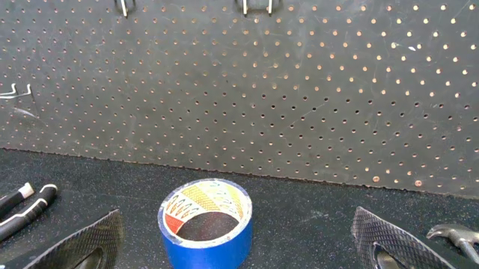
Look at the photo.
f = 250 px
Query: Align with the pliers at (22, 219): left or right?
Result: left
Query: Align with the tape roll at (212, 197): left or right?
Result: left
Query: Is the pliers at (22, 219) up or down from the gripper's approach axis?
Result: down
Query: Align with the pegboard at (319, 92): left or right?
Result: right
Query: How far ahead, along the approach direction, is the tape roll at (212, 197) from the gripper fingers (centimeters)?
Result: 14.4 cm
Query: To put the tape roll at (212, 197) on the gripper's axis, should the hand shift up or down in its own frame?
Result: down
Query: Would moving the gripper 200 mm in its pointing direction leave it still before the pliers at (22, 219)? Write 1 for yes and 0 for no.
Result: 0
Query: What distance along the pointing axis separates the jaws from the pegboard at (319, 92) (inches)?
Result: 8.5 in
